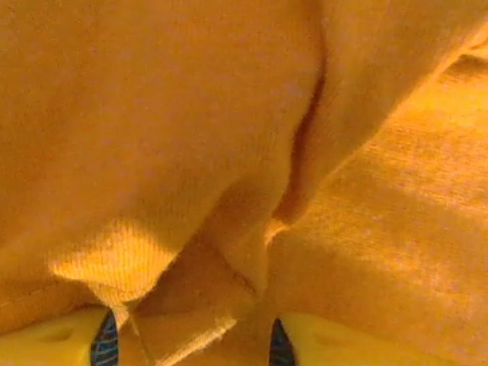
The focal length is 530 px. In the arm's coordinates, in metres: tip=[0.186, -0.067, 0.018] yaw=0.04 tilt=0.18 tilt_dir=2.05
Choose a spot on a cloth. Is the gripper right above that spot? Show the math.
Cloth: at (205, 79)
Spot straight below the gripper: (193, 336)
Error right in the image ≈ 0.002 m
Error up in the image ≈ 0.046 m
Image right, in the arm's axes = (cos(yaw), sin(yaw)) = (cos(0.04), sin(0.04)) = (0.999, 0.040)
Image up, in the arm's axes = (-sin(yaw), cos(yaw)) = (-0.040, 0.999)
Move = error right × image right + error up × image up = 0.002 × (0.999, 0.040) + 0.046 × (-0.040, 0.999) = (0.000, 0.046) m
Target = tip + move = (0.186, -0.067) + (0.000, 0.046) = (0.186, -0.021) m
Distance to move = √(0.000² + 0.046²) = 0.046 m
Lined up (within 0.02 m)? 0.046 ≥ 0.02, so no
